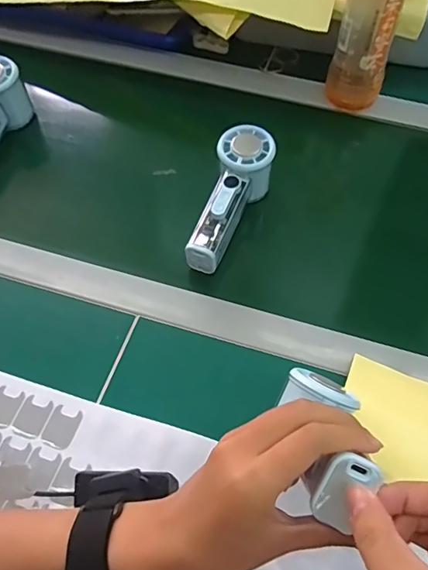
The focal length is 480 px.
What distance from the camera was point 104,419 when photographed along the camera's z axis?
38.8cm

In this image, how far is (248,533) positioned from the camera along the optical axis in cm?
23.7

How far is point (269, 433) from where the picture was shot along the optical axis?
248 millimetres

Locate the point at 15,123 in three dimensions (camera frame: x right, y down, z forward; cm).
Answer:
(-23.2, -18.8, 59.4)

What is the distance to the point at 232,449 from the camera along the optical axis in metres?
0.24

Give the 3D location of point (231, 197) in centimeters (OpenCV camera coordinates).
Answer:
(1.7, -8.4, 48.2)

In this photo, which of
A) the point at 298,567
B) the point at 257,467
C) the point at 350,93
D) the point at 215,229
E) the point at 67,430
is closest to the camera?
the point at 257,467

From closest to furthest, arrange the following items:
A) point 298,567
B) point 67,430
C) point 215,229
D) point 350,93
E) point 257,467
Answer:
1. point 257,467
2. point 298,567
3. point 67,430
4. point 215,229
5. point 350,93

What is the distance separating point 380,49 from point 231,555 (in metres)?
0.53

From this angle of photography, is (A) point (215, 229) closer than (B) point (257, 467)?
No

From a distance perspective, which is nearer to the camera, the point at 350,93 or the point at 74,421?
the point at 74,421

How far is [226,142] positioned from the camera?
504 millimetres

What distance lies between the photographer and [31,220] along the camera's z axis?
616mm

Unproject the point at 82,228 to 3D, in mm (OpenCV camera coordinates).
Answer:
(-177, -75, 668)

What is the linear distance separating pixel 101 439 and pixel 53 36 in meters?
0.63

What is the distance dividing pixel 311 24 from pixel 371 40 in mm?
70

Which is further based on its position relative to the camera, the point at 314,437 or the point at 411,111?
the point at 411,111

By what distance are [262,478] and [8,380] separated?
0.877 feet

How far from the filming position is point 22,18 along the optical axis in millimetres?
737

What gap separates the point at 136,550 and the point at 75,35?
0.71m

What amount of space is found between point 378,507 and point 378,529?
1.2 centimetres

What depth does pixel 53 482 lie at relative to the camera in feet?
1.19

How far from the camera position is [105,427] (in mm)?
384
